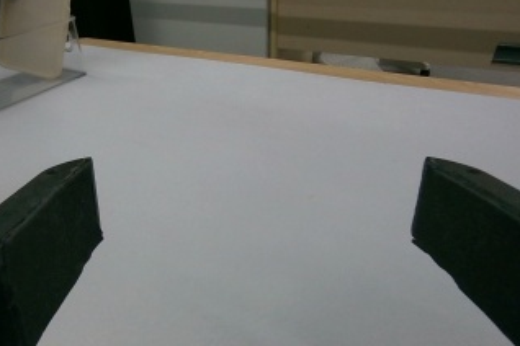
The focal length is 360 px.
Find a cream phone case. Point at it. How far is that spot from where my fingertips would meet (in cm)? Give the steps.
Where the fingertips would meet: pixel (253, 170), depth ~ 11.2 cm
Cream phone case: pixel (33, 12), depth ~ 43.0 cm
Forward = object depth - fingertip depth = 43.0 - 11.2 = 31.8 cm
Right of the fingertips ~ -24.2 cm
Down from the fingertips ~ -17.4 cm
Total distance = sqrt(forward**2 + right**2 + down**2) = sqrt(31.8**2 + (-24.2)**2 + (-17.4)**2) = 43.6 cm
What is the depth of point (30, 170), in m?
0.28
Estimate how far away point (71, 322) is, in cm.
16.9
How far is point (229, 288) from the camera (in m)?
0.18
